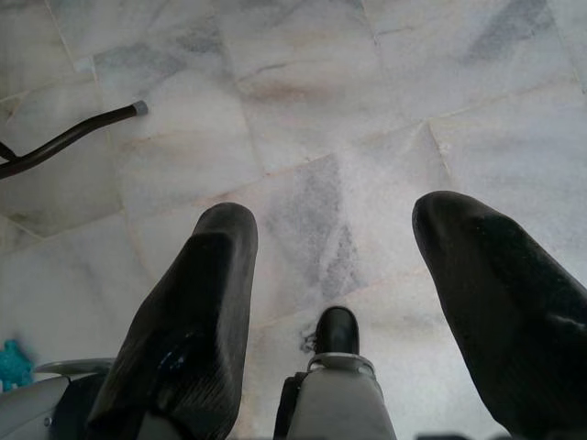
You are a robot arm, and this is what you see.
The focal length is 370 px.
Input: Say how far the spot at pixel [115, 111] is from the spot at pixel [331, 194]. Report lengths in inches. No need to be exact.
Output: 17 inches.
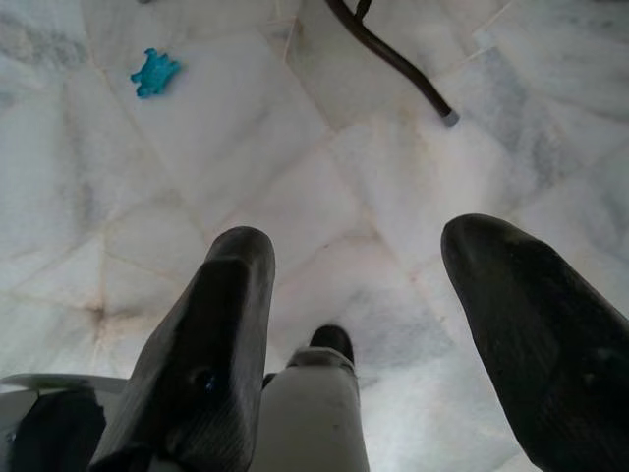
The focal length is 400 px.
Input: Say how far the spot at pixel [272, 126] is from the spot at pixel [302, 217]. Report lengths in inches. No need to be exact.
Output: 7 inches.
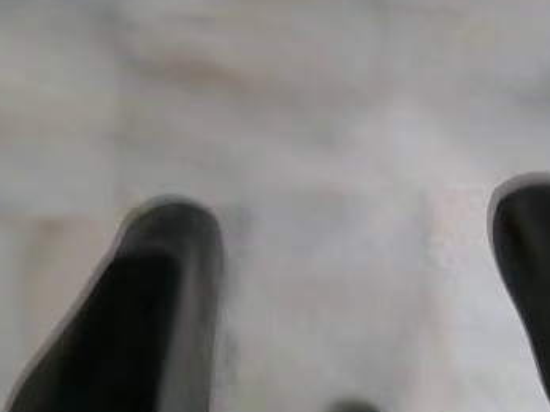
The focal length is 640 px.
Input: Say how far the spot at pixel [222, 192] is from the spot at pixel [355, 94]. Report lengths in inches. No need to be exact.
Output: 7 inches.
